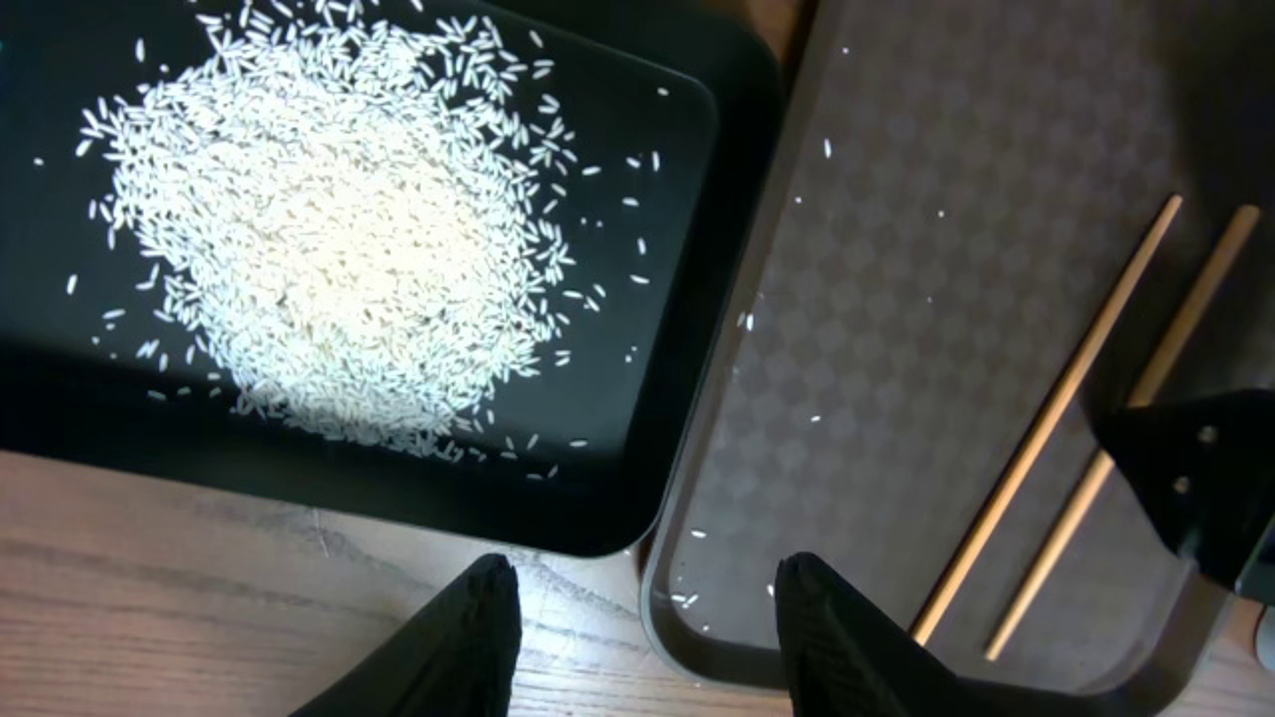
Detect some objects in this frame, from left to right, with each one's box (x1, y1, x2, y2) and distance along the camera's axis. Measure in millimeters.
1. black rectangular tray: [0, 0, 783, 556], 240 mm
2. gray baking tray: [641, 0, 1275, 715], 265 mm
3. black plastic part: [1096, 390, 1275, 603], 231 mm

